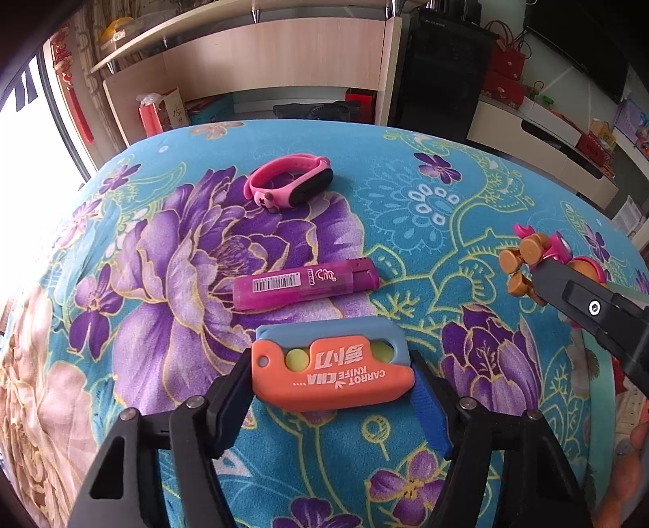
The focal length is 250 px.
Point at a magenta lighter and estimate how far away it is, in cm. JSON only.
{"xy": [305, 285], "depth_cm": 13.2}
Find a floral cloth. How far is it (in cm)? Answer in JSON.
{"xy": [406, 211], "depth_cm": 17.0}
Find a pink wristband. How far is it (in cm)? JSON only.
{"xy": [290, 189], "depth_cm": 15.8}
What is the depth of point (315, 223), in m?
0.165
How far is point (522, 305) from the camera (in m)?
0.137
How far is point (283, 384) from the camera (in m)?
0.094
